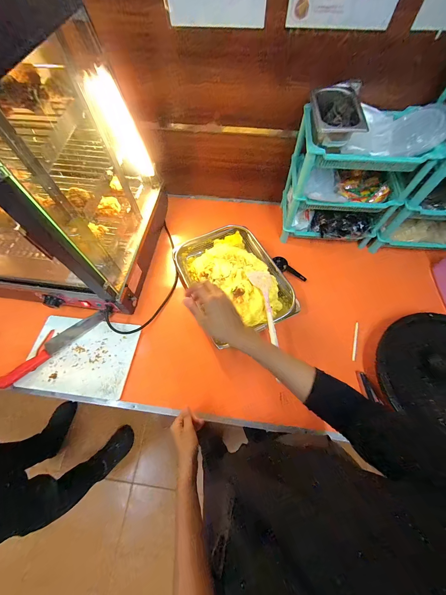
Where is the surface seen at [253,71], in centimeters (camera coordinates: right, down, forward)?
(7.9, -59.2, 59.7)

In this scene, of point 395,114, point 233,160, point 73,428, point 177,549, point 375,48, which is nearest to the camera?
point 177,549

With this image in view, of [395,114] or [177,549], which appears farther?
[395,114]

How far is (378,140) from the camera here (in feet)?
1.960

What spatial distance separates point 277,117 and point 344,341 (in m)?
0.688

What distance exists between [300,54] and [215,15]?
8.32 inches

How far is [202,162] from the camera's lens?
0.884m

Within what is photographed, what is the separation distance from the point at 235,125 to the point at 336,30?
0.327m

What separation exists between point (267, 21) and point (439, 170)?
1.702 feet

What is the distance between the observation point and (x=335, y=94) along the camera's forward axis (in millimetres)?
552

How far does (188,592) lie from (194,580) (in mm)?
13

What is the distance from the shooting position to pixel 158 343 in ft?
2.198

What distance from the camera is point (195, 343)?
0.675m

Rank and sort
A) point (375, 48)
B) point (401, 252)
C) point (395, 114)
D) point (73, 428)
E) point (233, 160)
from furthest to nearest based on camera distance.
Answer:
point (73, 428) → point (233, 160) → point (401, 252) → point (395, 114) → point (375, 48)

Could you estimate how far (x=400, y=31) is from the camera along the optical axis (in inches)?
19.47

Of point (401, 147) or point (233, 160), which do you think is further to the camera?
point (233, 160)

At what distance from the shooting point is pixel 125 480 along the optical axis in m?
1.219

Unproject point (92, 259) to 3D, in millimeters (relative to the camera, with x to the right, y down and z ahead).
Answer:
(-326, -96, 569)

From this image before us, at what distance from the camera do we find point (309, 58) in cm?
54.6

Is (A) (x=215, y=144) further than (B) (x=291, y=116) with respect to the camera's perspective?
Yes

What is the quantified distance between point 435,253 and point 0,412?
2.520 m

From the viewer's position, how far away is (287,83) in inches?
23.38

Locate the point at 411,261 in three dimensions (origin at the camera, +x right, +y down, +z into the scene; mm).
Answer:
(626, -118, 755)
